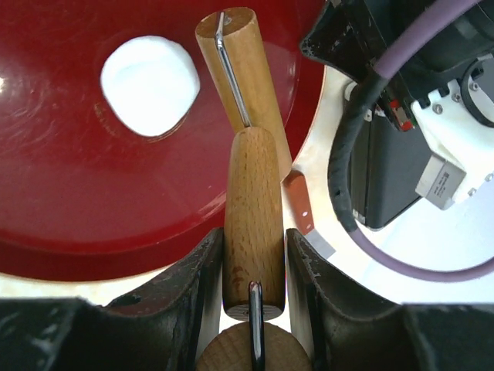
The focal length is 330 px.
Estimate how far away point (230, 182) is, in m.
0.154
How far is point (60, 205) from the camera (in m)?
0.245
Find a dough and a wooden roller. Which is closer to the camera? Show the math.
Dough: pixel (150, 76), depth ≈ 21.9 cm
Wooden roller: pixel (254, 253), depth ≈ 12.5 cm
Compare the depths: 12.5 < 21.9
Closer to the camera: wooden roller
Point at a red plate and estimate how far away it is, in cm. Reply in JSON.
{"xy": [79, 201], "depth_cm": 25.2}
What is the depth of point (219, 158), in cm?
31.1
